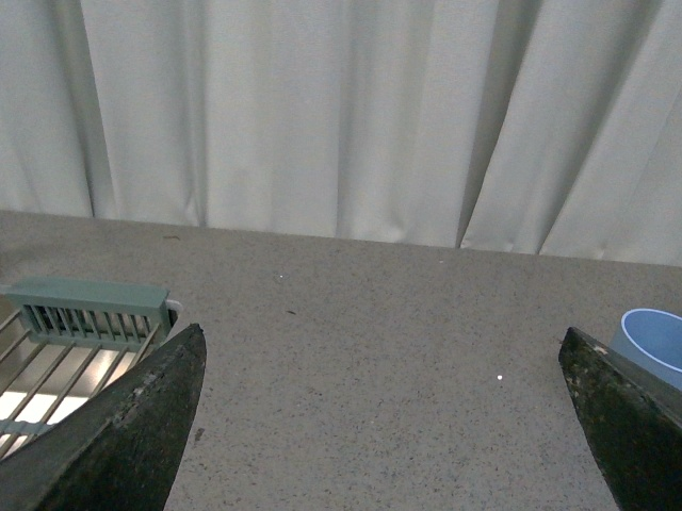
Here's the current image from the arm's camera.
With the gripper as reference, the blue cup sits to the right.
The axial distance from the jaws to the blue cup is 23.5 cm.
